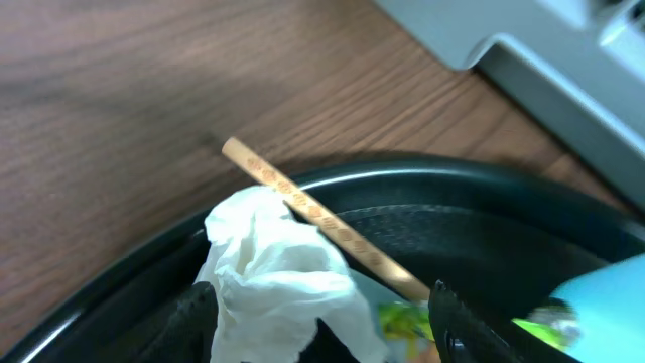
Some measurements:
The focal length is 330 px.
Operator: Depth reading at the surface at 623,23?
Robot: 13.7 cm
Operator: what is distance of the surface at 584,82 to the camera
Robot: 15.2 cm
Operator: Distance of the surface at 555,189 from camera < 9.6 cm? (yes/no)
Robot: no
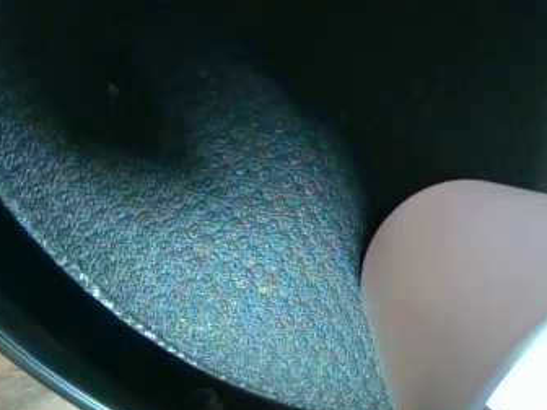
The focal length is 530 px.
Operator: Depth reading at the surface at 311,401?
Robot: 16.5 cm
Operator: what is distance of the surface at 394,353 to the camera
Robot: 10.6 cm
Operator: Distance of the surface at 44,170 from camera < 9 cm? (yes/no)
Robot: no
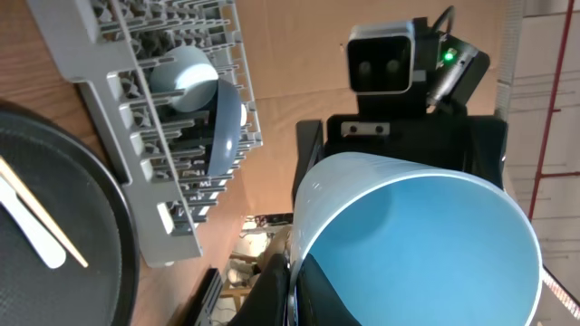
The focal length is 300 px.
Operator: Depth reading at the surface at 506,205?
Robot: 8.6 cm
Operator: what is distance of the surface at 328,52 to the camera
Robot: 81.1 cm
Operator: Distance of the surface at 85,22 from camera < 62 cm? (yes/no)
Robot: yes
